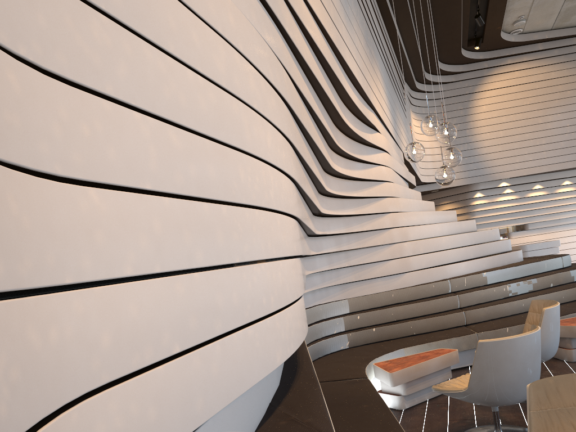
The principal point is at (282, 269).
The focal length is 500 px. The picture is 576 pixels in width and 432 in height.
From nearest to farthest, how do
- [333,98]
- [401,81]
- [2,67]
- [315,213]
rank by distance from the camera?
[2,67]
[333,98]
[315,213]
[401,81]

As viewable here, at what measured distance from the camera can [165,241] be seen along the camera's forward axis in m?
1.10

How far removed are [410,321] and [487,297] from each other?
1.19 metres

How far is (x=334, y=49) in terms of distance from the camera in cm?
359

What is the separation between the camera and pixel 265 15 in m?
2.12

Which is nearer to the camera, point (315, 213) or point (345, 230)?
point (315, 213)

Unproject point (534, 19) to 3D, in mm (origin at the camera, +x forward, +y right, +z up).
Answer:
(11580, 5881, 5843)

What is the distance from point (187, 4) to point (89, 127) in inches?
25.7

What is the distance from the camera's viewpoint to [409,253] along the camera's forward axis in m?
5.91

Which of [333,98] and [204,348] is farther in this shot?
[333,98]

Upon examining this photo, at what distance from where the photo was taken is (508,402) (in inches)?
124

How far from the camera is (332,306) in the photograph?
541 centimetres

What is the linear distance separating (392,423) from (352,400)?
0.58 m

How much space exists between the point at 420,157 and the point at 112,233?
353cm

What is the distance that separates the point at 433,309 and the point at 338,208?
1.79m

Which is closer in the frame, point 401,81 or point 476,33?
point 401,81

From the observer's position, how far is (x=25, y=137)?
0.75 meters

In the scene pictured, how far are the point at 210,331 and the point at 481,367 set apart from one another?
242cm

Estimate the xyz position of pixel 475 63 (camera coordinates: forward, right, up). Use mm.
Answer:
(12802, 4977, 5313)

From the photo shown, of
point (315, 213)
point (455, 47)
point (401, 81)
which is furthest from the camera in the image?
point (455, 47)

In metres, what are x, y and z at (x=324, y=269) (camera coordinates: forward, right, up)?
(5.15, 0.44, 0.00)

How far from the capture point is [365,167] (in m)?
5.32

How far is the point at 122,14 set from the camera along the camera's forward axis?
106 cm
